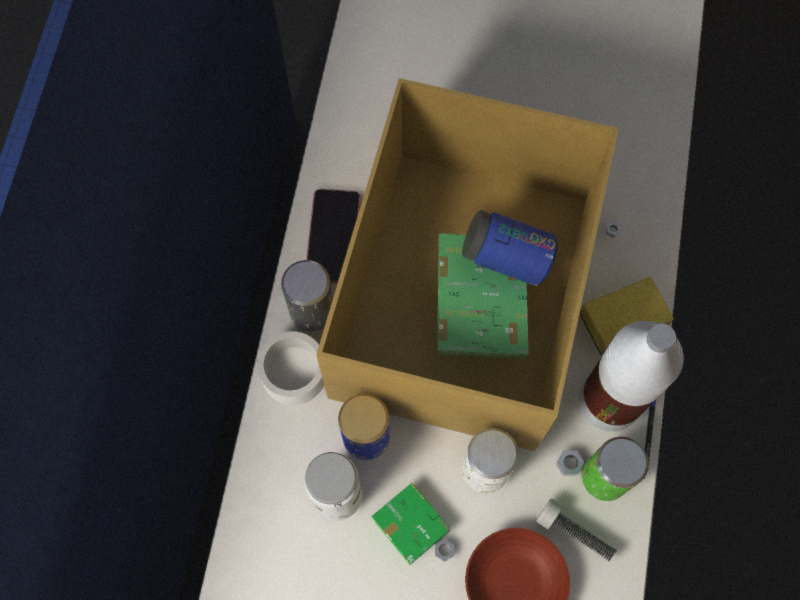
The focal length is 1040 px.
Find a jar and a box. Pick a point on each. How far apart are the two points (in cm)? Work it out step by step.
Jar: pixel (333, 486), depth ~ 128.1 cm
Box: pixel (411, 523), depth ~ 139.0 cm
Gap in the image plane ~ 11.9 cm
Depth gap = 139.0 - 128.1 = 10.9 cm
Distance = sqrt(gap in the image plane**2 + depth gap**2) = sqrt(11.9**2 + 10.9**2) = 16.1 cm
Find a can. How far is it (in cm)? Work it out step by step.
Position in the image: (364, 426)
Opposite edges: (339, 427), (388, 427)
Span in pixels = 388 - 339 = 49 px
Physical span ~ 6.3 cm
Distance from the camera = focal length * physical span / span in pixels = 1040 * 6.3 / 49 = 133.7 cm
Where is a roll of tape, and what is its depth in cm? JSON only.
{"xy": [272, 351], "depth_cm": 147.0}
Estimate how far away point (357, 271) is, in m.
1.412
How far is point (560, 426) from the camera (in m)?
1.462
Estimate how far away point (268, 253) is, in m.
2.383
